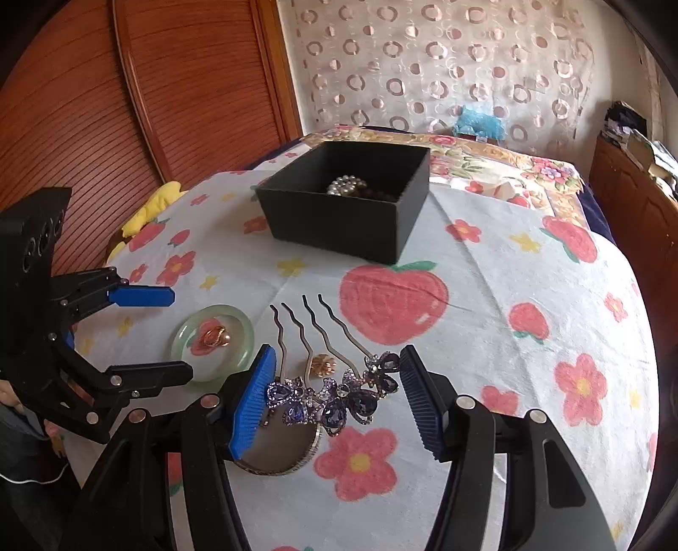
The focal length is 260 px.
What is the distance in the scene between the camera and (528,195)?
1.904 ft

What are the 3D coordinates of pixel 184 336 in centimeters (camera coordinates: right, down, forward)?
(-12.3, 4.0, 18.2)

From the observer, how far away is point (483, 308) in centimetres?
16.2

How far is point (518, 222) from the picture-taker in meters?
0.217

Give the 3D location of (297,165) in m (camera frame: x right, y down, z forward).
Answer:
(-0.041, -0.123, 0.245)

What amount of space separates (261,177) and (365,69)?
72.10 inches

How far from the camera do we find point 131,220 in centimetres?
49.1

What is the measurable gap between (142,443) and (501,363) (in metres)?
0.179

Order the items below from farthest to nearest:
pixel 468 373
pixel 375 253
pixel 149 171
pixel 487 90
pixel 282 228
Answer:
1. pixel 487 90
2. pixel 149 171
3. pixel 282 228
4. pixel 375 253
5. pixel 468 373

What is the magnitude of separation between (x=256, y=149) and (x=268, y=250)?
1.083m

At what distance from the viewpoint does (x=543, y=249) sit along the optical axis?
18.8cm

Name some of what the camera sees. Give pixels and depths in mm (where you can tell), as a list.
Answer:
- cloth (487, 339): 146 mm
- box (348, 212): 182 mm
- metal bangle (278, 449)
- comb (329, 399): 104 mm

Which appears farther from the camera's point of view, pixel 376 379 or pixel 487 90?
pixel 487 90

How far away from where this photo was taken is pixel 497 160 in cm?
91.1

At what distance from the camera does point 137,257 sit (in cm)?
28.4

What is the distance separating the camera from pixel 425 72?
1.293 meters

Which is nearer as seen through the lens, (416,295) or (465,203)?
(416,295)

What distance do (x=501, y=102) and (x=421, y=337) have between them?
6.546ft
